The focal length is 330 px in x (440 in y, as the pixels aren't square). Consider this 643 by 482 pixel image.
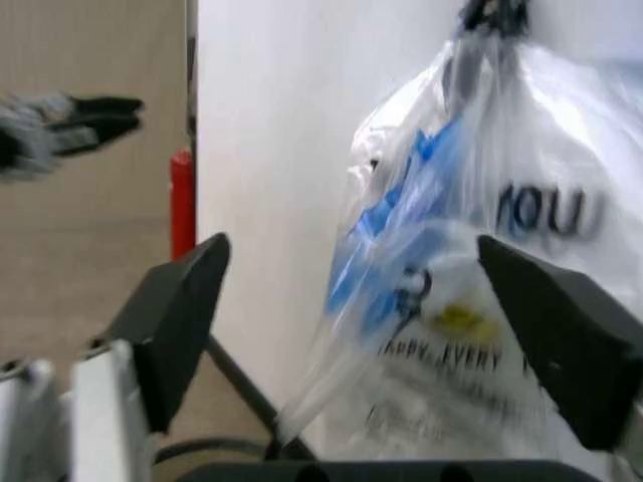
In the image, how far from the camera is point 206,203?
2.949 ft

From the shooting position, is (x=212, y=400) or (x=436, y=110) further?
(x=212, y=400)

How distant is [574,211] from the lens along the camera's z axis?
9.82 inches

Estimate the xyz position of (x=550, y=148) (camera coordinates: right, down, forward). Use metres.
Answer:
(0.191, -0.060, 0.269)

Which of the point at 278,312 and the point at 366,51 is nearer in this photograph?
the point at 366,51

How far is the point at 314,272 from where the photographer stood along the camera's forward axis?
1.904 ft

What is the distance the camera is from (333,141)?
0.52 m

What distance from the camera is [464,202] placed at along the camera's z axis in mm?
324

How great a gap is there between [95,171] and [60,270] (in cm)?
67.2

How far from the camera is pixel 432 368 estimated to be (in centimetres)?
34.6

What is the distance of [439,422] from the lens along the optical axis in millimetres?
329

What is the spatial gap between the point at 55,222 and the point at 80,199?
0.15 meters

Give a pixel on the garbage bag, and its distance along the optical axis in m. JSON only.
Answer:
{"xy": [442, 301], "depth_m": 0.329}

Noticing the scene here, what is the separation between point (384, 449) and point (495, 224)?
0.22 m

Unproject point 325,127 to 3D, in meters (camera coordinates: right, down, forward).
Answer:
(0.008, -0.145, 0.536)

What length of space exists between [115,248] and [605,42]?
1740 millimetres

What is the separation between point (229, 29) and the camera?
0.74 meters

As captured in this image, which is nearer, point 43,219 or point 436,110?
point 436,110
